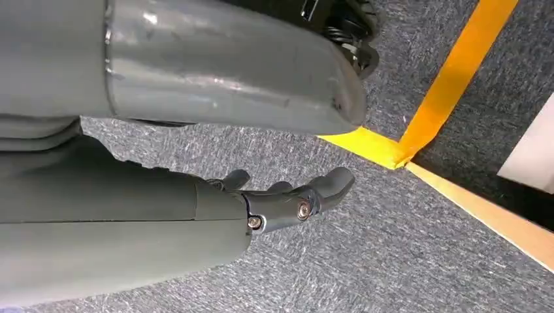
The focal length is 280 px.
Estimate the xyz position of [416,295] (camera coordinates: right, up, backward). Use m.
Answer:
(0.312, -0.307, -0.628)

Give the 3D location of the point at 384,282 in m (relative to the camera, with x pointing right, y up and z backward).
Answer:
(0.246, -0.287, -0.647)

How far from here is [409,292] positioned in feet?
2.073

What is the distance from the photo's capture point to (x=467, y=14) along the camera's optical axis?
1.812ft

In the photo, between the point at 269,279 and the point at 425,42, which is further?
the point at 269,279

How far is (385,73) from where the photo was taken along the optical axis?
2.006 ft

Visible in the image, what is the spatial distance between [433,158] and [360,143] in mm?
152

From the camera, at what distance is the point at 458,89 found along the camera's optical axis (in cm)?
56.9

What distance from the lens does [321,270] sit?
68.8 cm

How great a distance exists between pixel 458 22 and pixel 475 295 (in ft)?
1.861

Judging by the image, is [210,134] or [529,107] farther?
[210,134]

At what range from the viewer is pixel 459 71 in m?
0.566

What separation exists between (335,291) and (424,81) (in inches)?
20.46

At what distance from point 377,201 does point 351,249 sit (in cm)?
13.1

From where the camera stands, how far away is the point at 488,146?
56.2 centimetres

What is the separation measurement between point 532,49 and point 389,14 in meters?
0.270

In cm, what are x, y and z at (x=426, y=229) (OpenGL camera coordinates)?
(32.5, -15.4, -61.1)

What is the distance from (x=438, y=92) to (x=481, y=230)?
300mm

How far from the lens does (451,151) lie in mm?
584

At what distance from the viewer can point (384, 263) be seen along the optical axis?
0.643m

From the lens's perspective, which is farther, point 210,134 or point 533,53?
point 210,134
